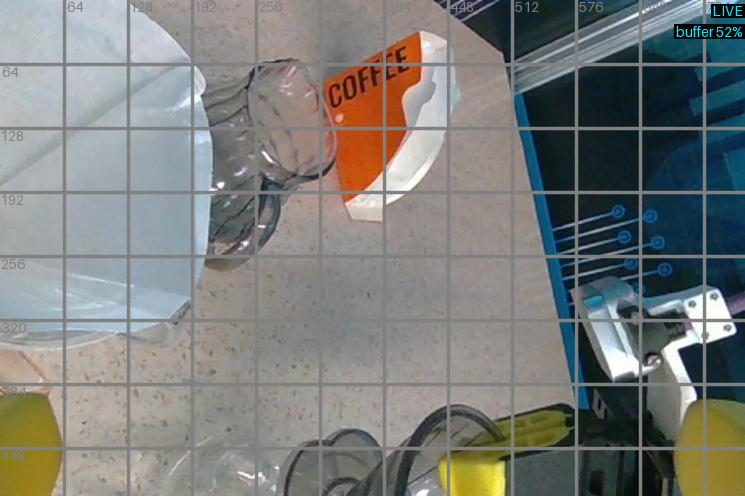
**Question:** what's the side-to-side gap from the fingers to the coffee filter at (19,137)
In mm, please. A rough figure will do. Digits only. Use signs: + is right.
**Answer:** -88

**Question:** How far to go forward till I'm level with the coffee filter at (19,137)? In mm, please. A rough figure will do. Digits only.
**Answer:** 79

